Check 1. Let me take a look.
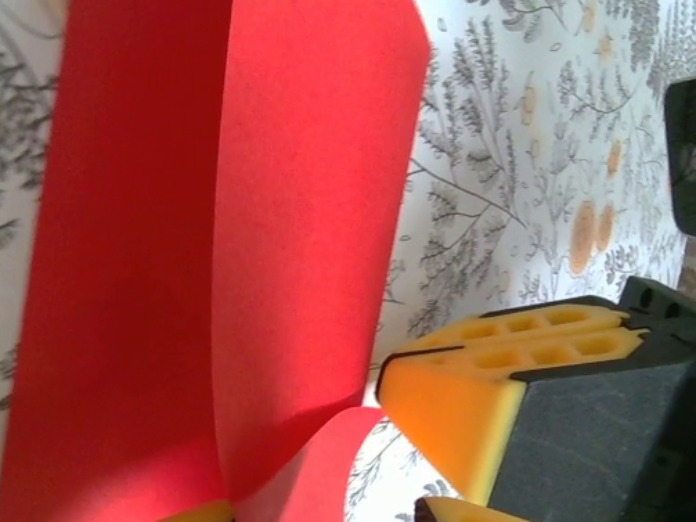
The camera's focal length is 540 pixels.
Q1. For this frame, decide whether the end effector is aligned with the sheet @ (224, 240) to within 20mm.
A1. No

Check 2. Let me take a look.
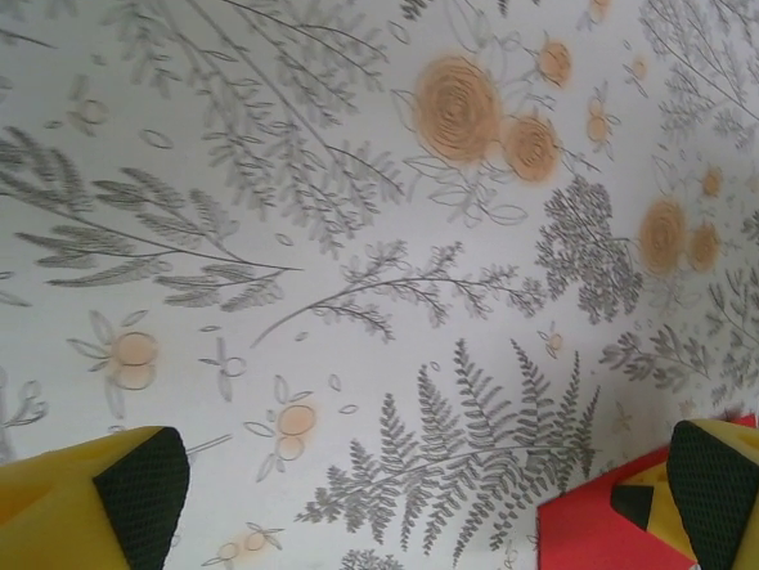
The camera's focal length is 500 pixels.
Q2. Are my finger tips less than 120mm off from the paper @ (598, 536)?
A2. No

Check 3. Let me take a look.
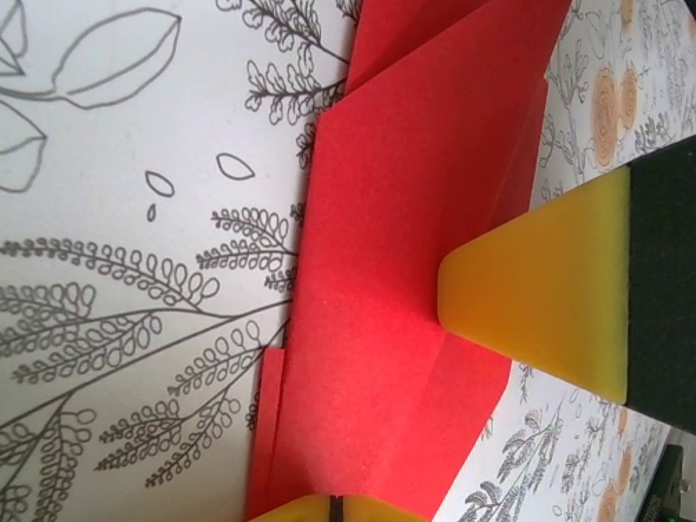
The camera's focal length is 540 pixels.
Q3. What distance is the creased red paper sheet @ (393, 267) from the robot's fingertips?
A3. Around 47mm

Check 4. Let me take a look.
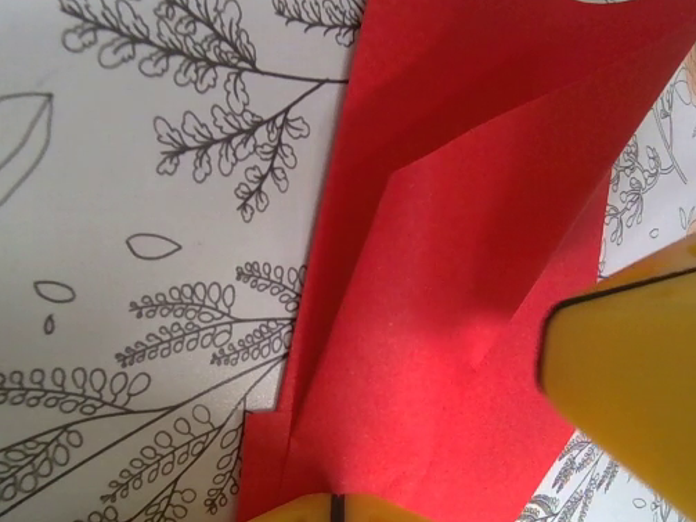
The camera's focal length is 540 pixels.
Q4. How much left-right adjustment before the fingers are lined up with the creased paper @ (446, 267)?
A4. Right by 21mm

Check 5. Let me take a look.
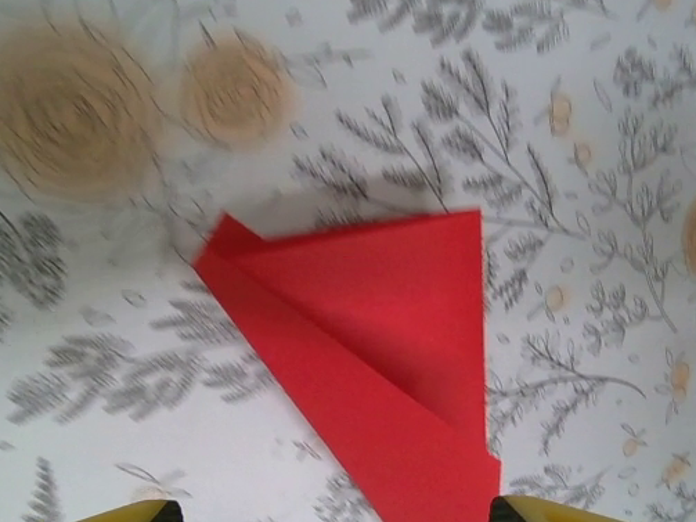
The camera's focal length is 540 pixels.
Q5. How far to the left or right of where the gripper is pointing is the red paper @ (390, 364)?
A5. Right by 18mm

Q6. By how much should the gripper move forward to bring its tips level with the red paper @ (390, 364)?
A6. Around 75mm

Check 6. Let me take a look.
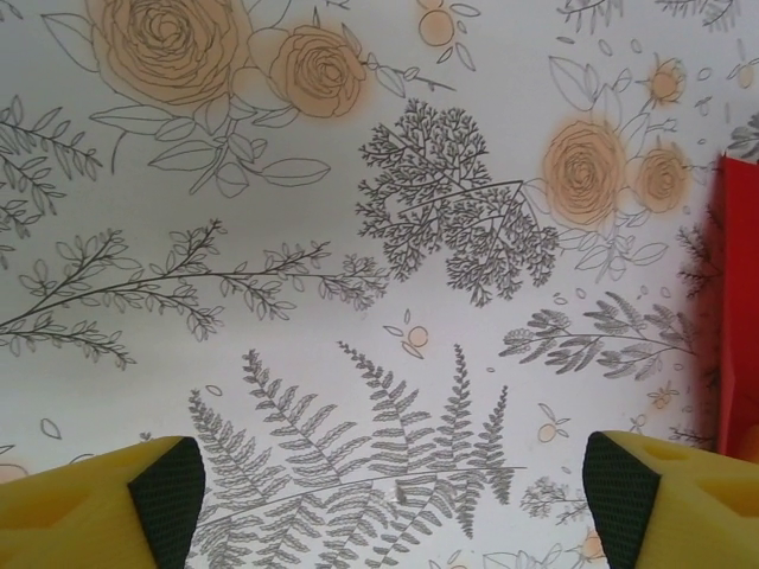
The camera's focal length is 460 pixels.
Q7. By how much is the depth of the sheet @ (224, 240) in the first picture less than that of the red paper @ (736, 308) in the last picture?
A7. 102mm

